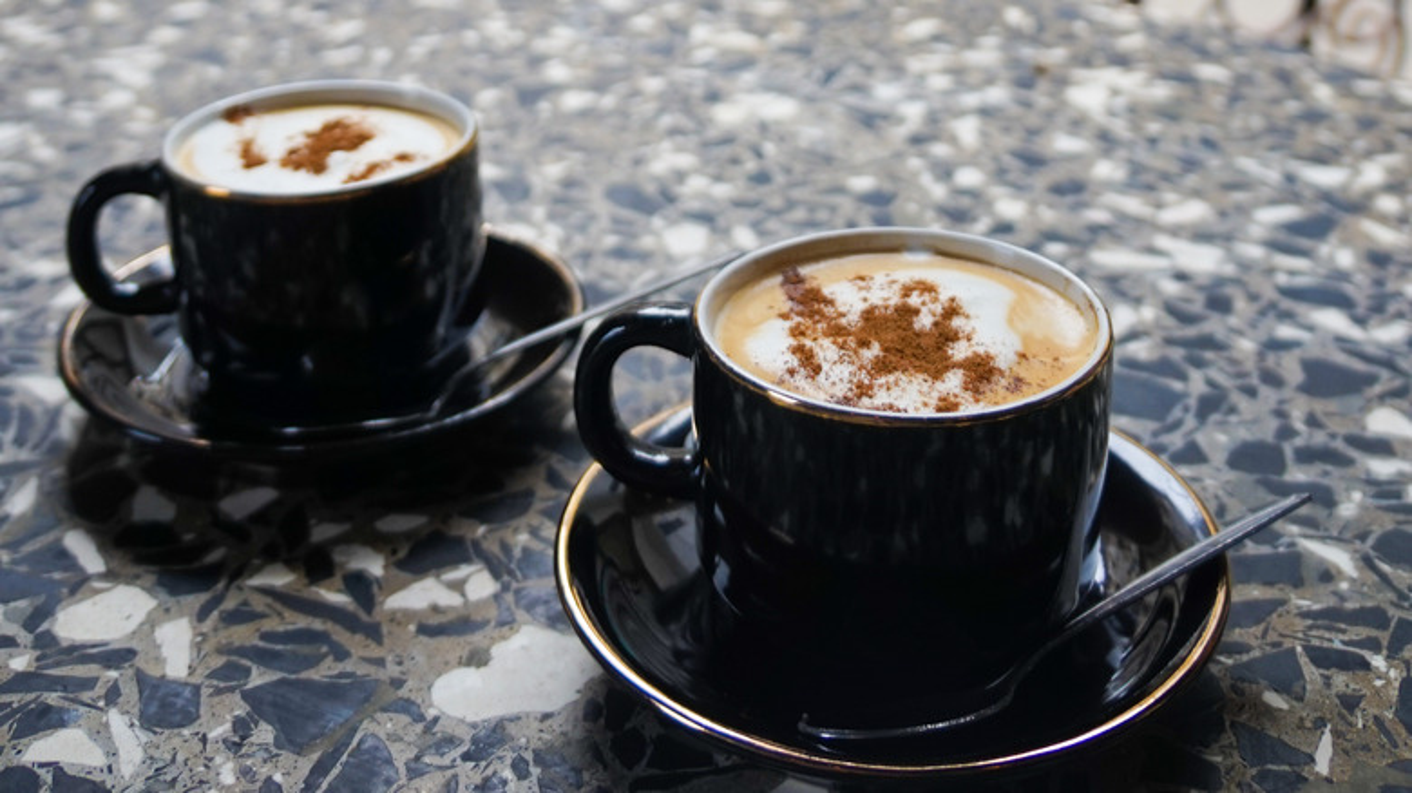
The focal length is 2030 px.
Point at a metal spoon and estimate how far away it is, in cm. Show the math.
Position in the image: (1070, 630)
Opposite edges: (817, 739), (1306, 496)
Span in pixels = √((1306 - 817)² + (739 - 496)²) = 546 px
Actual span ≈ 11.1 cm
Depth = focal length · actual span / span in pixels = 2030 · 11.1 / 546 = 41.3 cm
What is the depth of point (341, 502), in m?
0.50
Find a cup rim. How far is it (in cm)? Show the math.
Position in the image: (898, 245)
Opposite edges: (692, 306), (1112, 324)
Span in pixels = √((1112 - 692)² + (324 - 306)²) = 420 px
Actual span ≈ 9.5 cm
Depth = focal length · actual span / span in pixels = 2030 · 9.5 / 420 = 45.9 cm
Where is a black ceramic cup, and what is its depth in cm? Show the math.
Position in the image: (873, 486)
Opposite edges: (576, 384), (1097, 562)
Span in pixels = √((1097 - 576)² + (562 - 384)²) = 551 px
Actual span ≈ 11.0 cm
Depth = focal length · actual span / span in pixels = 2030 · 11.0 / 551 = 40.5 cm
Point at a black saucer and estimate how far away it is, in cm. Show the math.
Position in the image: (761, 692)
Opposite edges: (576, 627), (1211, 649)
Span in pixels = √((1211 - 576)² + (649 - 627)²) = 635 px
Actual span ≈ 13.2 cm
Depth = focal length · actual span / span in pixels = 2030 · 13.2 / 635 = 42.2 cm
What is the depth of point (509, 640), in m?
0.45
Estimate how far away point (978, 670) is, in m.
0.41
